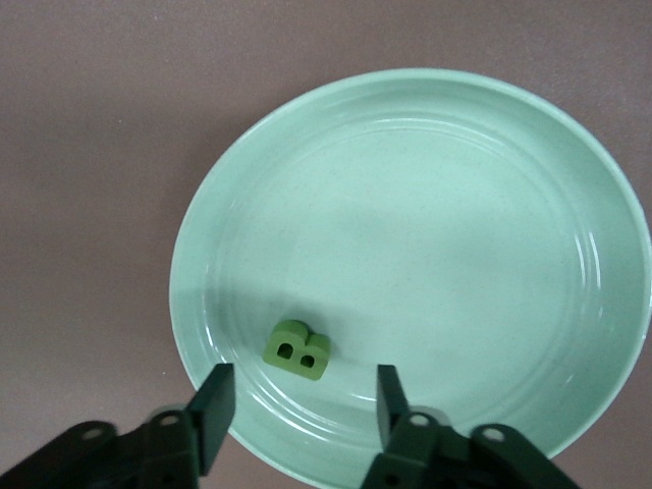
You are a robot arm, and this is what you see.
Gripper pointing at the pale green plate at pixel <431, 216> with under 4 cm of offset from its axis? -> no
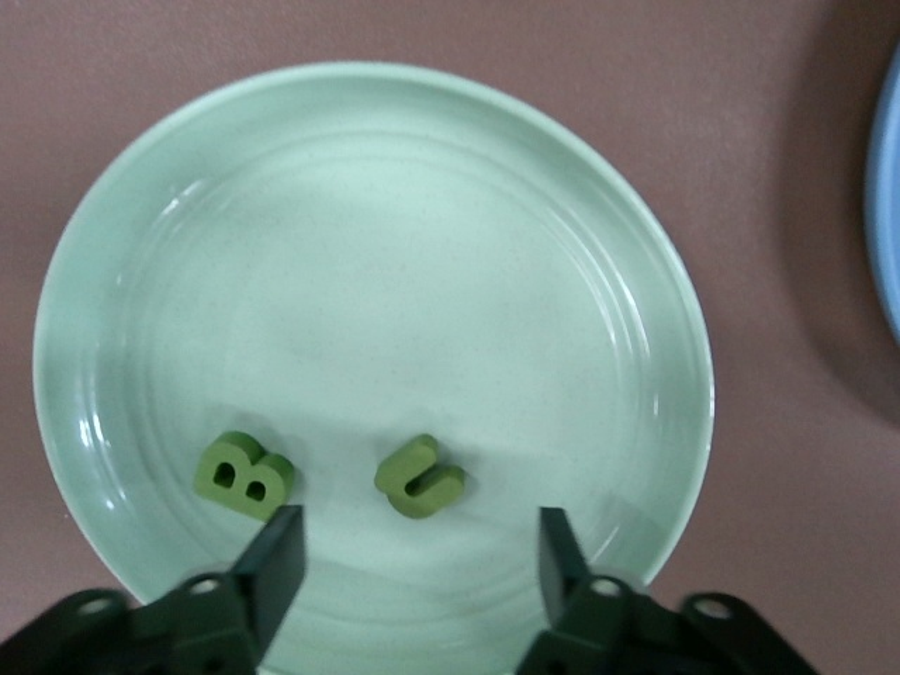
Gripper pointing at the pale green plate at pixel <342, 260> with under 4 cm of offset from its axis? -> no
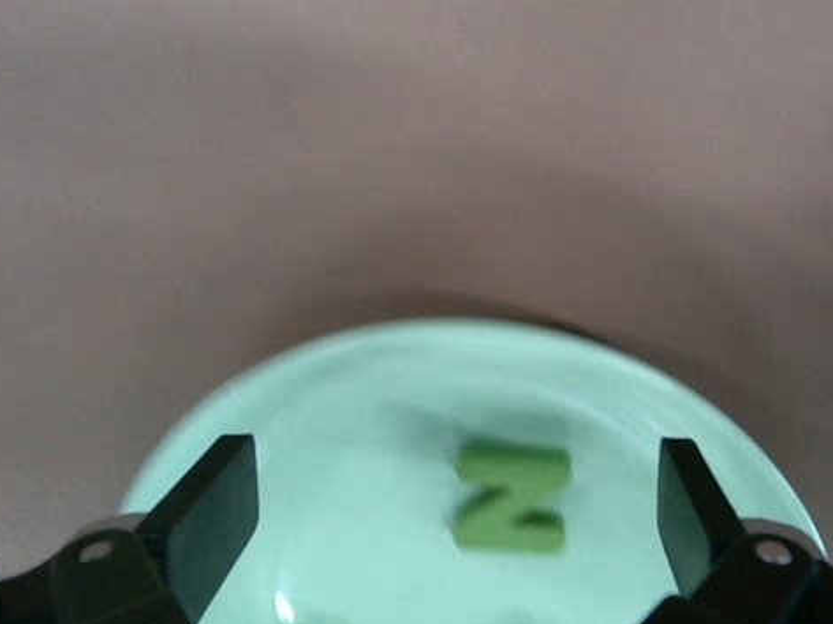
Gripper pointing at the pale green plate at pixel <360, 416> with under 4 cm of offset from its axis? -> yes
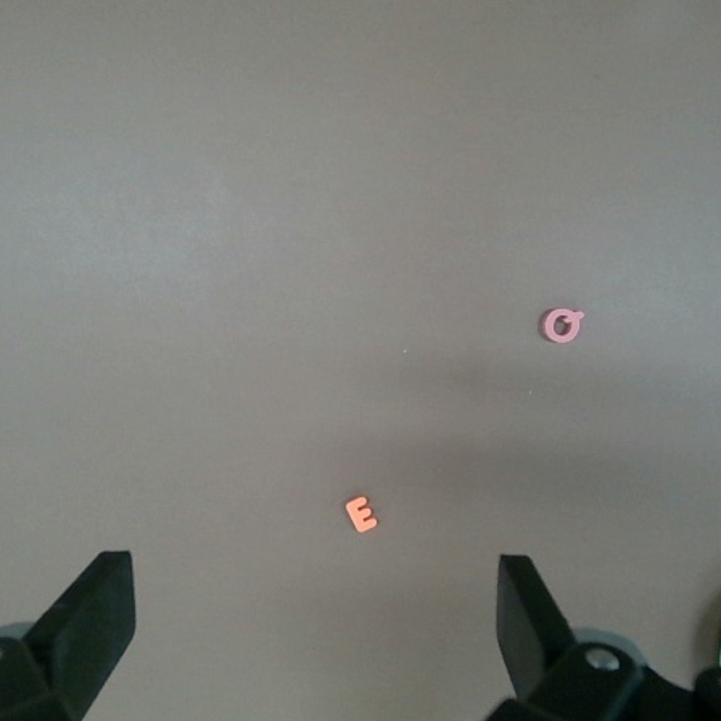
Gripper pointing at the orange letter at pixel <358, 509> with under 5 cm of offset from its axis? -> no
